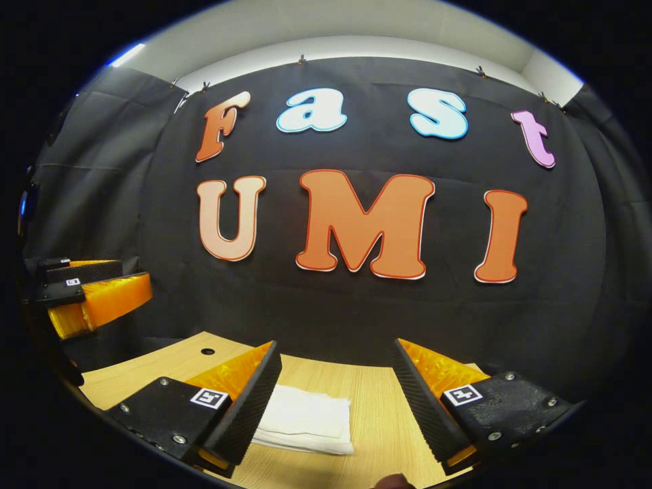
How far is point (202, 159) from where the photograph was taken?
593 mm

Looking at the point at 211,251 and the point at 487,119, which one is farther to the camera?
the point at 211,251

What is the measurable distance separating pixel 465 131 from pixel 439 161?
0.459ft

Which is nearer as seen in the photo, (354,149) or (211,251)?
(354,149)

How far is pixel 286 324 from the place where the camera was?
0.56 metres

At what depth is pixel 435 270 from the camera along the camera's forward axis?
0.45 m

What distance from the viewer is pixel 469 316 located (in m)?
0.43

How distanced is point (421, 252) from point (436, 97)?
0.47 m

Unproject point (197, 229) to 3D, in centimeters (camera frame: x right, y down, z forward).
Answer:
(-43.2, -6.1, 63.9)

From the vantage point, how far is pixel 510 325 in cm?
40.4

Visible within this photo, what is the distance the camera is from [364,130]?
0.45m

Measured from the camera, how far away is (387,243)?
1.528 ft

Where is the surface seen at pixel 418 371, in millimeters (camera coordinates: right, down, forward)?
(50, 78, 92)

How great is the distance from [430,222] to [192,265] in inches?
29.28

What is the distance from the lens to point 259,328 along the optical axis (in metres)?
0.58

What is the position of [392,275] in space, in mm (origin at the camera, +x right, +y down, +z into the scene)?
(149, 78, 468)

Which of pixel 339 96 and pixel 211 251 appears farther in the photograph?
pixel 211 251

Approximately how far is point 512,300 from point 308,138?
0.72 meters

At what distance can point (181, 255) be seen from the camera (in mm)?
672

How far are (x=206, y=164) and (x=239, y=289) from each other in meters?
0.46

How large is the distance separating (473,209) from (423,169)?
157 mm
